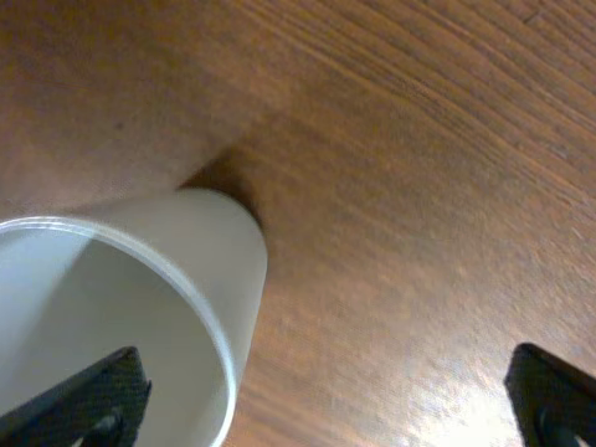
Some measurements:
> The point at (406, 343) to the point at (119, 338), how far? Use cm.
The distance is about 12.0cm.
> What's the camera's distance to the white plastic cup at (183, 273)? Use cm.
It's 9.7cm away.
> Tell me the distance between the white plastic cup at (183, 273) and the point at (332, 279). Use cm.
I get 9.2cm.
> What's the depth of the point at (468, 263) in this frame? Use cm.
The depth is 16.6cm.
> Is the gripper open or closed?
It's open, with the two dark fingertips far apart.
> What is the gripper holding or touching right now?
Nothing appears to be held between the fingers.
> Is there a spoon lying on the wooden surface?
No, no spoon in view.
